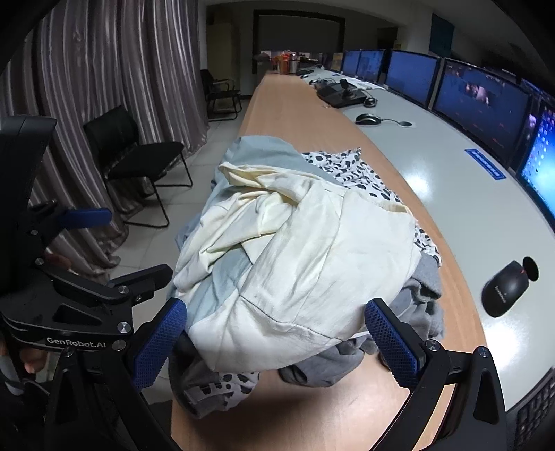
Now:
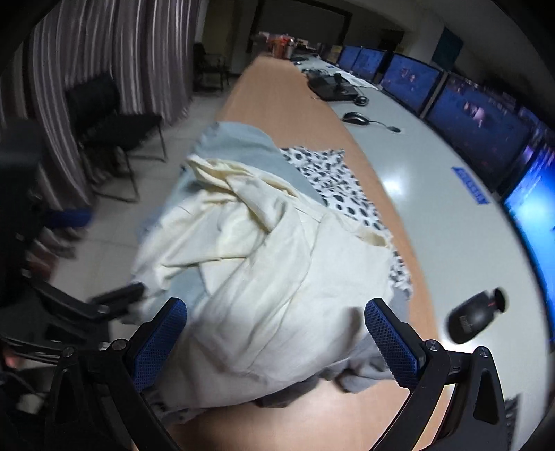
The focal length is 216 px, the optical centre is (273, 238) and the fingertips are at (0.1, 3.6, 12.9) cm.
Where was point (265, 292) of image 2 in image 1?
[304, 248]
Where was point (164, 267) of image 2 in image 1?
[208, 253]
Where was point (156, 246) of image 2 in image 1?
[198, 242]
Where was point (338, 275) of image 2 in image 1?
[367, 235]
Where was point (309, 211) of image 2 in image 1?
[334, 189]
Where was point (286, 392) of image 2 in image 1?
[332, 367]
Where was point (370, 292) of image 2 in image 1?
[398, 250]
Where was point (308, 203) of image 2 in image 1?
[332, 185]
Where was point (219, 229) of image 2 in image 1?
[257, 212]
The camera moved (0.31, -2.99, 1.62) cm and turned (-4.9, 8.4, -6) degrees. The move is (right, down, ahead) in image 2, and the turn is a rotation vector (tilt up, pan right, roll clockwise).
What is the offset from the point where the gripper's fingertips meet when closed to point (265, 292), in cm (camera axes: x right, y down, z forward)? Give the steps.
In image 1: (304, 248)
Lens distortion: small
Without the rotation = (304, 248) rotated by (4.9, -8.4, 6) degrees = (272, 231)
Shift in y = 231 - 292 = -61 px
Pixels from centre = 231 - 238 = -7 px
Depth = (focal length · move down - pixels from centre · move ahead) / shift = (216 · (-2.99) - (-7) · 1.62) / (-61) = (-645.84 - (-11.34)) / (-61) = -634.5 / (-61) = 10.4 cm
Right of the camera = (x - centre x) · depth / focal length = (265 - 273) · 10.4 / 216 = -0.4 cm
Down from the camera = (y - centre y) · depth / focal length = (292 - 238) · 10.4 / 216 = 2.6 cm
Offset = (right, down, depth) - fingertips = (-0.4, 2.6, 10.4) - (0.1, 3.6, 12.9) = (-0.5, -1.0, -2.5) cm
Is that point where the fingertips would close? maybe
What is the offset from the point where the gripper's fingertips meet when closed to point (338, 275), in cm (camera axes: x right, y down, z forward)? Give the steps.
In image 1: (367, 235)
Lens distortion: small
Without the rotation = (367, 235) rotated by (4.9, -8.4, 6) degrees = (332, 225)
Shift in y = 225 - 275 = -50 px
Pixels from centre = 225 - 238 = -13 px
Depth = (focal length · move down - pixels from centre · move ahead) / shift = (216 · (-2.99) - (-13) · 1.62) / (-50) = (-645.84 - (-21.06)) / (-50) = -624.78 / (-50) = 12.5 cm
Right of the camera ≈ 4.0 cm
Down from the camera ≈ 2.2 cm
Offset = (right, down, depth) - fingertips = (4.0, 2.2, 12.5) - (0.1, 3.6, 12.9) = (3.9, -1.4, -0.4) cm
Is that point where the fingertips would close? maybe
